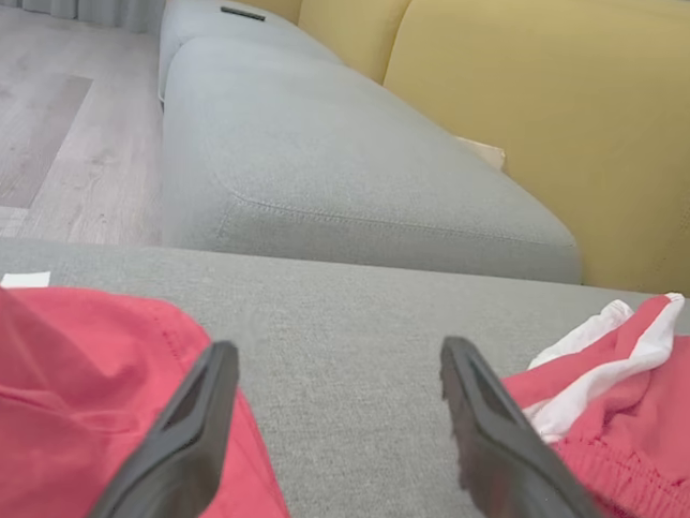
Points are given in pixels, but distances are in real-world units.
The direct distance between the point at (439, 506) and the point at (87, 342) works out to 166 mm.
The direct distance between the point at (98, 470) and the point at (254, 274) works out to 208 mm.
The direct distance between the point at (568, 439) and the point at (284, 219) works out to 441 mm.
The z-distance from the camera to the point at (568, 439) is 187 mm.
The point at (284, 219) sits 587 mm from the camera.
